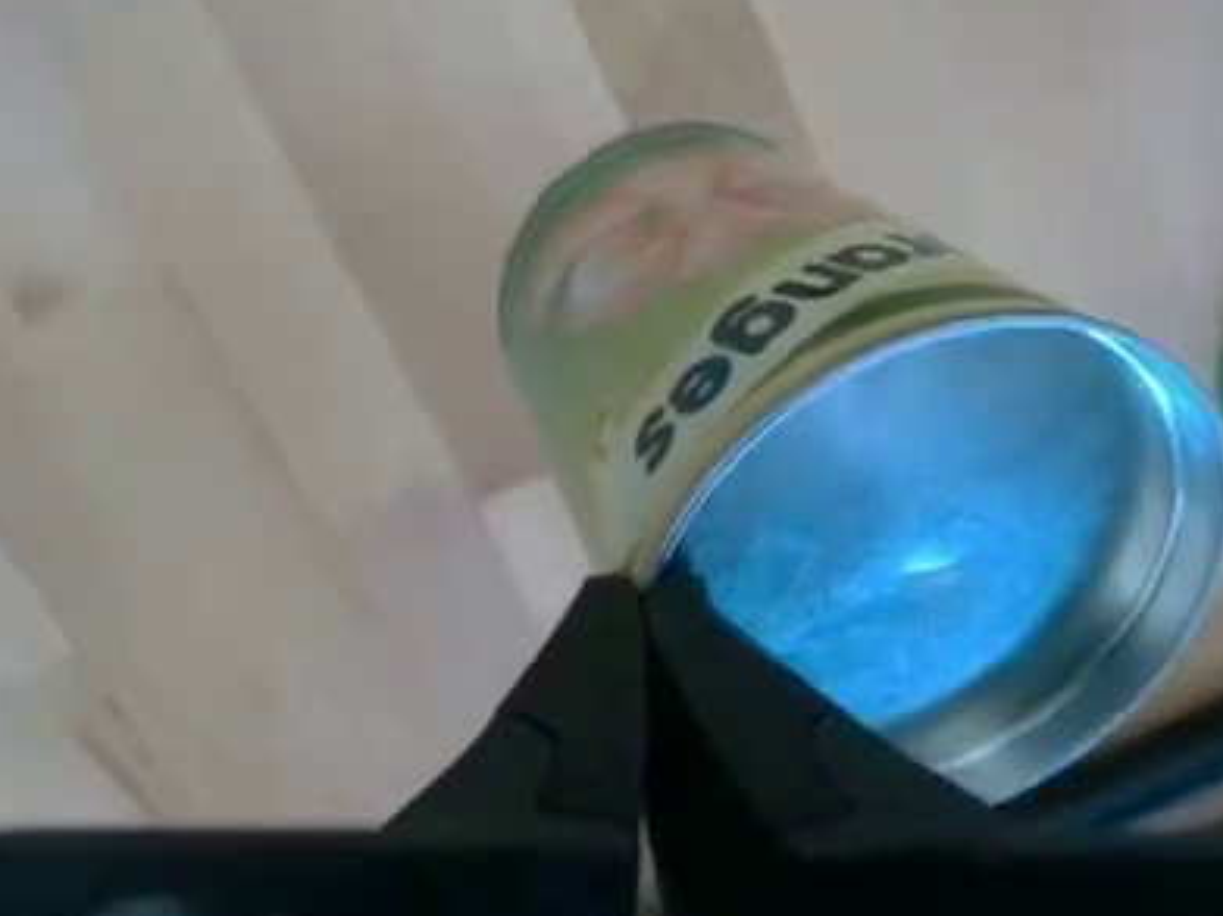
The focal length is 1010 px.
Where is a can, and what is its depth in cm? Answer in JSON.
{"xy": [918, 458], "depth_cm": 12.0}
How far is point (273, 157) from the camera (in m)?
0.298
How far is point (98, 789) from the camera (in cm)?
34.9
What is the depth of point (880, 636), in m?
0.128
